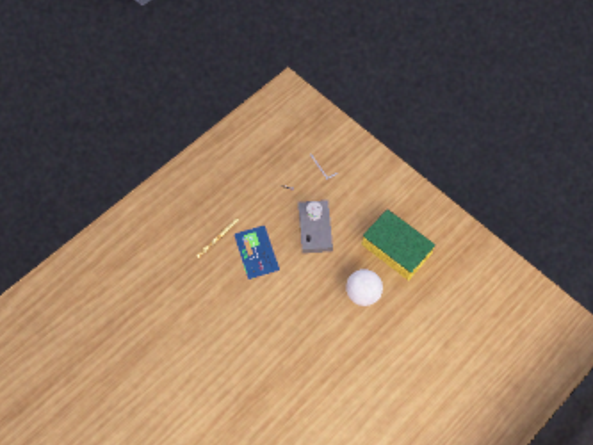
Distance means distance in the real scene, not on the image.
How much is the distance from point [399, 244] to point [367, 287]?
~9.9 centimeters
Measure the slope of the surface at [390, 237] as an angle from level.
~0°
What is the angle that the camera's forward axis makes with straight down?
~27°
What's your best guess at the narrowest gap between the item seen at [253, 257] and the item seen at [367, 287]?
~11.5 centimeters
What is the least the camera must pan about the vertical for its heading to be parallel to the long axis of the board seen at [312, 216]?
~4°
